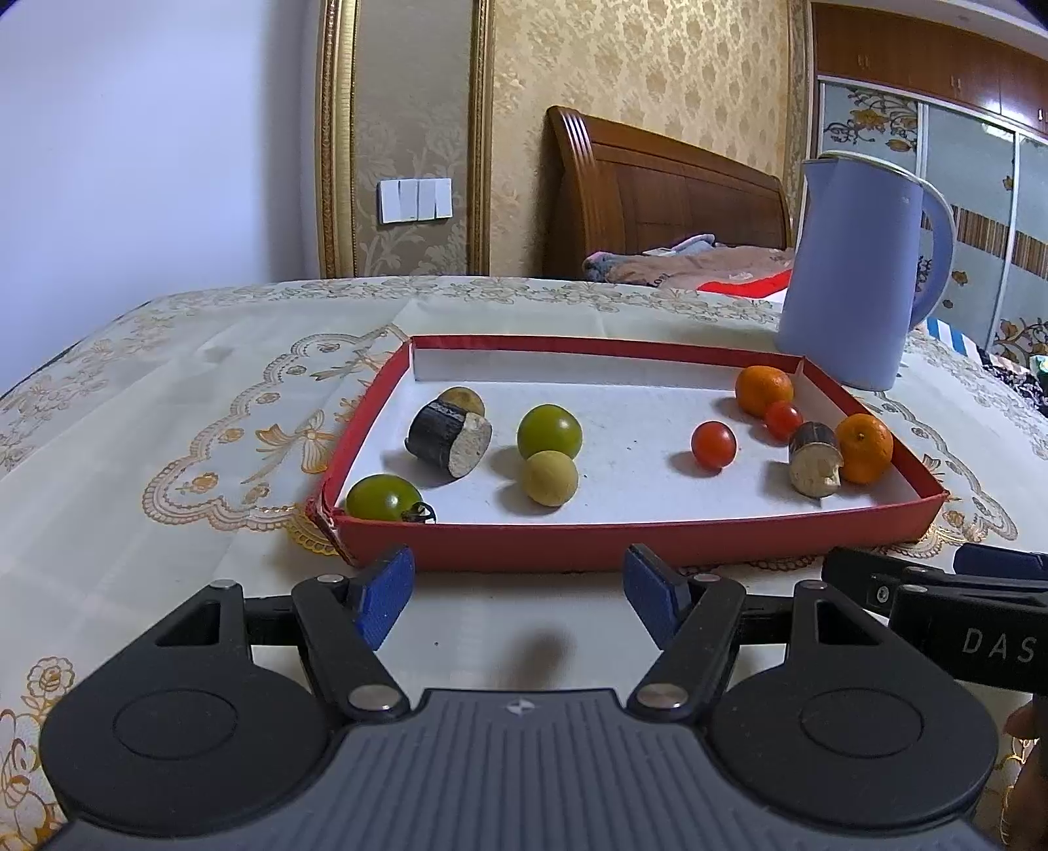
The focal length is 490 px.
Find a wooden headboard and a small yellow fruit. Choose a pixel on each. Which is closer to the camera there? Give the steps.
Wooden headboard: at (635, 190), depth ≈ 130.0 cm
Small yellow fruit: at (551, 476), depth ≈ 22.8 cm
Comparison: 22.8 < 130.0
Answer: small yellow fruit
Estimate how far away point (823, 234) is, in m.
0.388
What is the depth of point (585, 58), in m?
1.092
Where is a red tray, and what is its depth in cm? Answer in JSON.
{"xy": [638, 400], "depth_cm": 33.9}
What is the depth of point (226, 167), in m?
0.699
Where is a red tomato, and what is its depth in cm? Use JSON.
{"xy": [714, 447], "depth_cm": 25.8}
